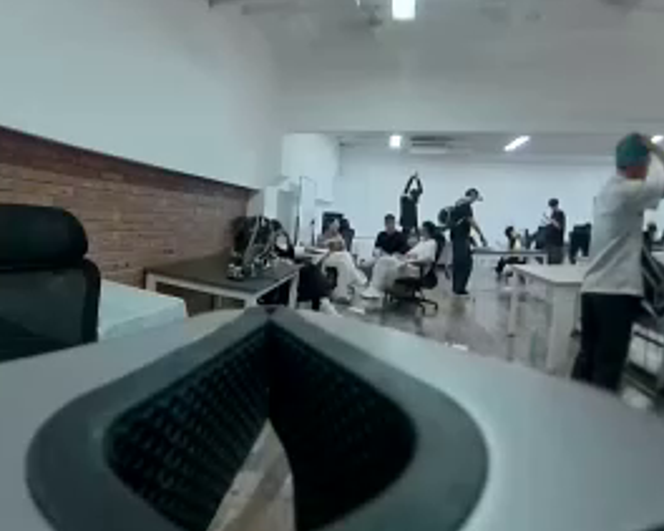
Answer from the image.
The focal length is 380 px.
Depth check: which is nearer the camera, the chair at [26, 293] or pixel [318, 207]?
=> chair at [26, 293]
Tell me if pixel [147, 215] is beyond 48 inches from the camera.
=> Yes.
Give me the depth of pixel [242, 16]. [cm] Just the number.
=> 267.6
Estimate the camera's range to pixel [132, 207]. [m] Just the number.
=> 2.025
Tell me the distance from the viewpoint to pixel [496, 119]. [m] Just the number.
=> 3.392
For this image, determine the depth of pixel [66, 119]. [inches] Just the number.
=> 50.4
